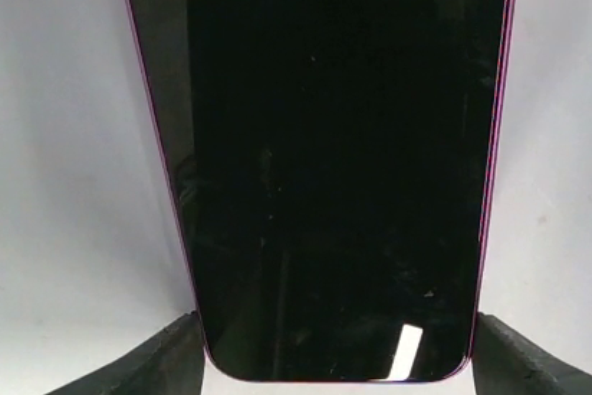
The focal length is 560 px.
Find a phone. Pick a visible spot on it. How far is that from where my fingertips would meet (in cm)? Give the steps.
Where the fingertips would meet: at (336, 328), depth ≈ 14.9 cm
Phone: at (344, 69), depth ≈ 11.3 cm
Forward = object depth - fingertip depth = 11.3 - 14.9 = -3.6 cm
Right of the fingertips ≈ 0.2 cm
Down from the fingertips ≈ -5.6 cm
Total distance = √(forward² + right² + down²) = √((-3.6)² + 0.2² + (-5.6)²) = 6.7 cm
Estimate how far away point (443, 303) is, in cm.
14.0
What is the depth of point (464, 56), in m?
0.113
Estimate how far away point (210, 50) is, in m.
0.111
